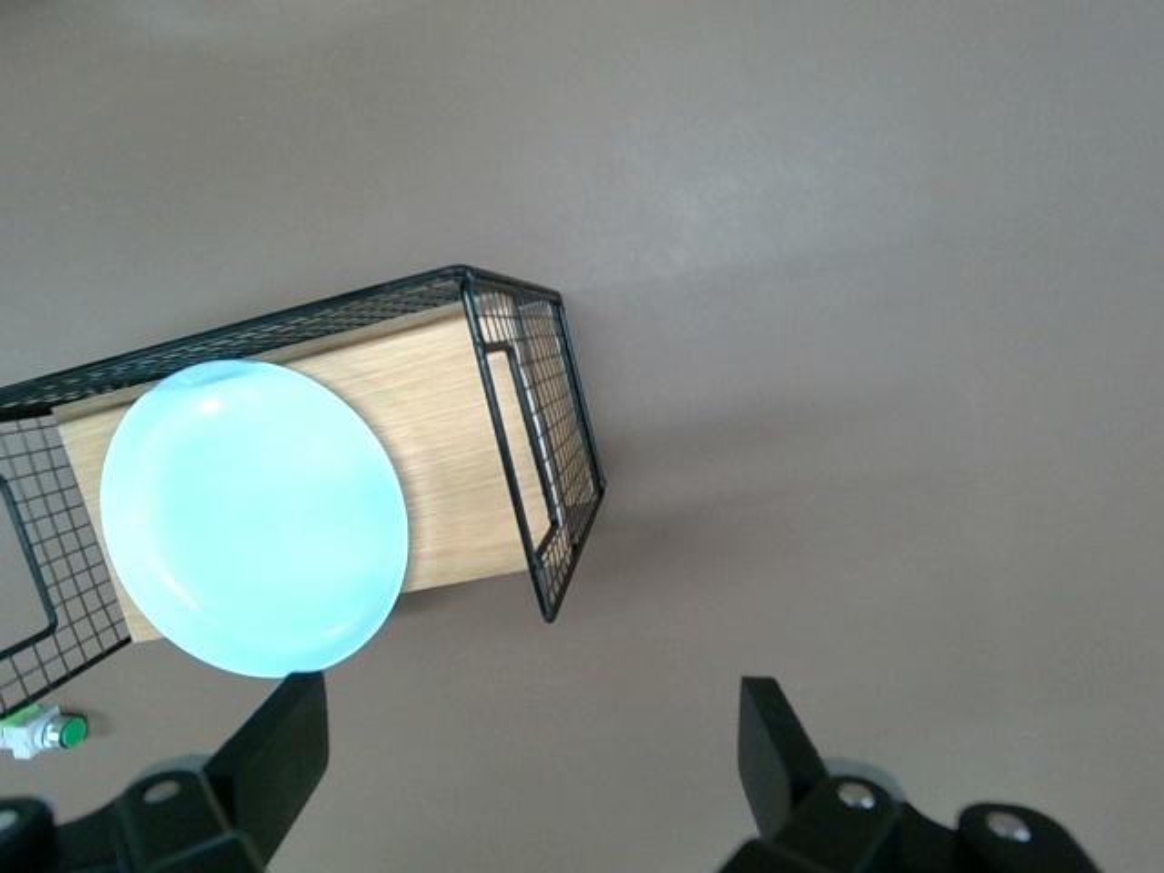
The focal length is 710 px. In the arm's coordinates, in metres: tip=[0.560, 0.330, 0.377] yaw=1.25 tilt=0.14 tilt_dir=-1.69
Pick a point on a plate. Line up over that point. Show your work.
Plate: at (257, 519)
Where the gripper would land: (637, 444)
Gap right in the picture ≈ -0.213 m
Gap up in the picture ≈ -0.020 m
Picture right, in the arm's axes = (cos(yaw), sin(yaw)) = (cos(1.25), sin(1.25)) = (0.315, 0.949)
Picture up, in the arm's axes = (-sin(yaw), cos(yaw)) = (-0.949, 0.315)
Move = gap right × picture right + gap up × picture up = -0.213 × (0.315, 0.949) + (-0.020) × (-0.949, 0.315) = (-0.048, -0.208) m
Target = tip + move = (0.560, 0.330) + (-0.048, -0.208) = (0.512, 0.122) m
Distance to move = √((-0.048)² + (-0.208)²) = 0.213 m
Lined up to begin with (within 0.02 m)? 0.213 ≥ 0.02, so no
